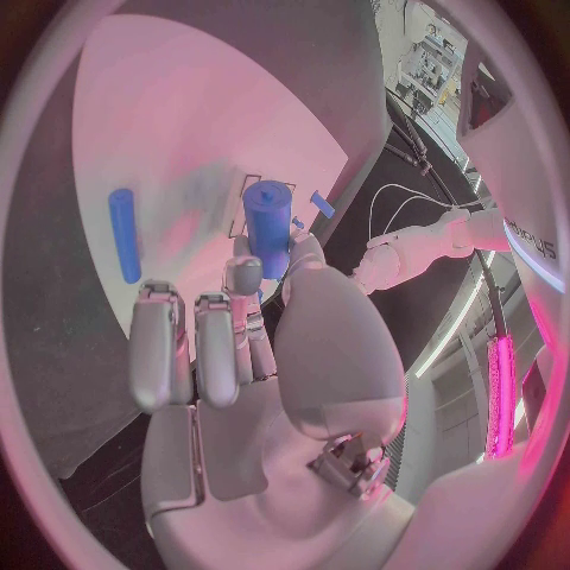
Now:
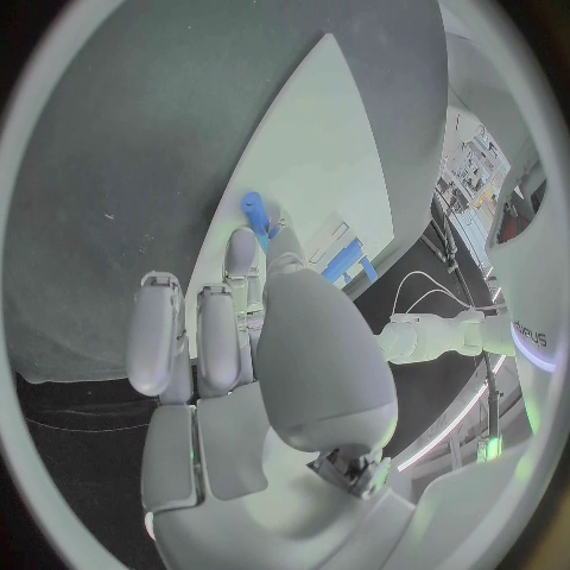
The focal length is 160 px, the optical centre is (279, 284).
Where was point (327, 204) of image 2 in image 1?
[216, 171]
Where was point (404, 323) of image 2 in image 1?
[382, 246]
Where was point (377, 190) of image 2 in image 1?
[290, 115]
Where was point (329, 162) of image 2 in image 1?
[183, 126]
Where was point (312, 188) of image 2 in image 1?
[180, 169]
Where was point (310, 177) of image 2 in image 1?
[167, 161]
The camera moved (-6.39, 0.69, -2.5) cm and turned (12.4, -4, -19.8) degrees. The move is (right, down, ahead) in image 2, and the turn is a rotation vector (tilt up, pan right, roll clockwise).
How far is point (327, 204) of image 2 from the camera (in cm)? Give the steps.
Same point in image 1: (216, 171)
Lens distortion: too large to triangulate
Depth ≈ 14.4 cm
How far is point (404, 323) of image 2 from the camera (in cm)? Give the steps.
Same point in image 1: (382, 246)
Lens distortion: too large to triangulate
Depth ≈ 34.3 cm
